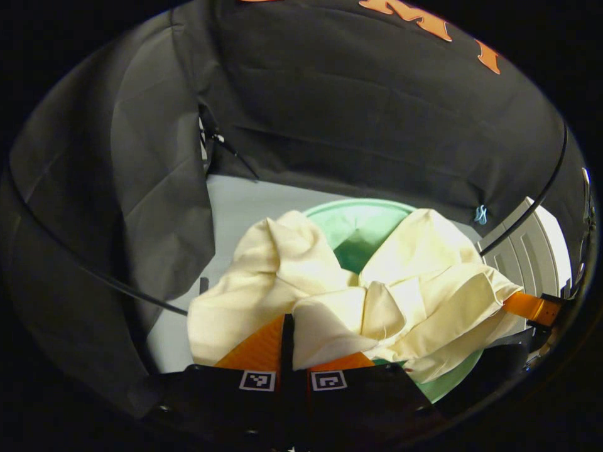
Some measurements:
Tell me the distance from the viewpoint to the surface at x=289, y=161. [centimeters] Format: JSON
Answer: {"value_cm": 83.0}
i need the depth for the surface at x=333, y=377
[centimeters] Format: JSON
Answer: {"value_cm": 6.3}
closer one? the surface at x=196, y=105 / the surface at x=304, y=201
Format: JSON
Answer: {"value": "surface at x=196, y=105"}
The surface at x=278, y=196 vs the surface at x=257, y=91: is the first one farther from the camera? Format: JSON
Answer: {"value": true}
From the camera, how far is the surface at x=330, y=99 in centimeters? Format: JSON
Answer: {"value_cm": 57.2}
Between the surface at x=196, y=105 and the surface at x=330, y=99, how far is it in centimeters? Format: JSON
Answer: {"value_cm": 48.2}
